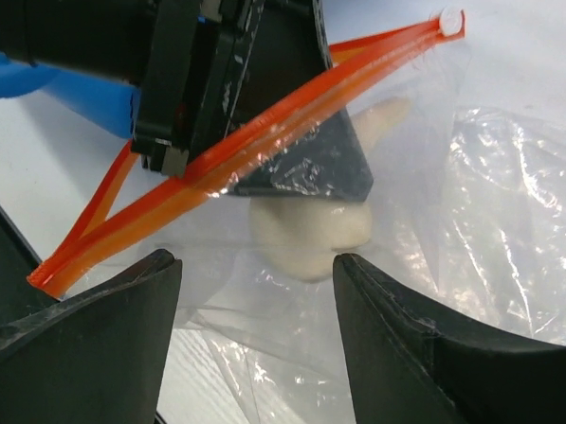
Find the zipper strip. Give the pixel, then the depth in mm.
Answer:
[242, 152], 126 mm

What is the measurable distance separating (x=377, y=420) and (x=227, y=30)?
0.364ft

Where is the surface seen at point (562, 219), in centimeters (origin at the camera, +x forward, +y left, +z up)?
(24.3, -16.1, -0.4)

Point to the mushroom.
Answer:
(308,235)

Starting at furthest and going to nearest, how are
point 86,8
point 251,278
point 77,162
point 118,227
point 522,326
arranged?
point 77,162, point 251,278, point 522,326, point 118,227, point 86,8

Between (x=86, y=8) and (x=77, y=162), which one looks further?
(x=77, y=162)

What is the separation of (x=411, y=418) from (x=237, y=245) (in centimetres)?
20.5

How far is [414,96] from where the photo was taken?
0.29 metres

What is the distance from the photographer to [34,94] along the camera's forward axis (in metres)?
0.37

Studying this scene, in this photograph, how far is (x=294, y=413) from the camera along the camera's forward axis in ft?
0.77

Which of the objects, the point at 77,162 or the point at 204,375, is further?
the point at 77,162

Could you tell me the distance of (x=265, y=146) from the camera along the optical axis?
0.423 ft

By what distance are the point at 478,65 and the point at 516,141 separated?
6.2 cm

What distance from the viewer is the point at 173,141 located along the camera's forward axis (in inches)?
4.73

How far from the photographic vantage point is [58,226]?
0.31m

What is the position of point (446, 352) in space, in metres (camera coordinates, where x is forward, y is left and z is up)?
(0.066, -0.026, -0.022)

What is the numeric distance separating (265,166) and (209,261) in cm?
14.4

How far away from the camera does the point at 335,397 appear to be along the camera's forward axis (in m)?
0.23

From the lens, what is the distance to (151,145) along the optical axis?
116mm
